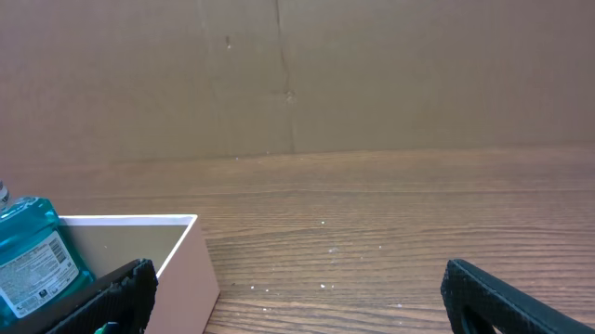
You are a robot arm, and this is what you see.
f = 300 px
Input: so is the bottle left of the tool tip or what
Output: Yep
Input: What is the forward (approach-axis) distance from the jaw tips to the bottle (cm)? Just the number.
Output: 13.8
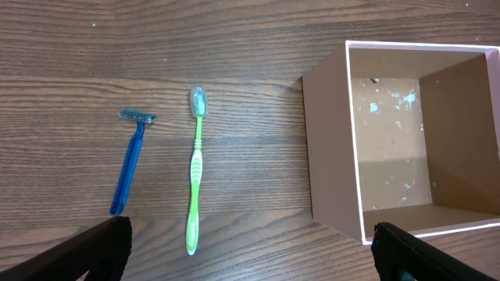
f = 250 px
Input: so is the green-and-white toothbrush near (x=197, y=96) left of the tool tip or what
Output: Yep
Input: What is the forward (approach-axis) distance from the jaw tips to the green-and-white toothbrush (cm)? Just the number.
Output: 20.2
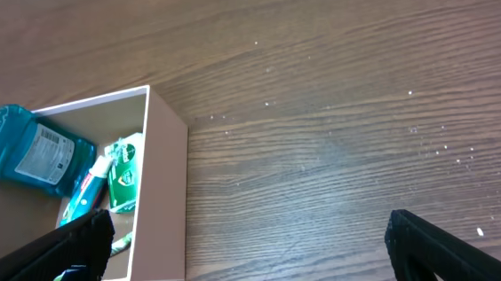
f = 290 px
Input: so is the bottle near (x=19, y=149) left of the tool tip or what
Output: Yep
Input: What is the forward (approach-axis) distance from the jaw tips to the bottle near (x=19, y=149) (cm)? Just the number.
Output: 19.2
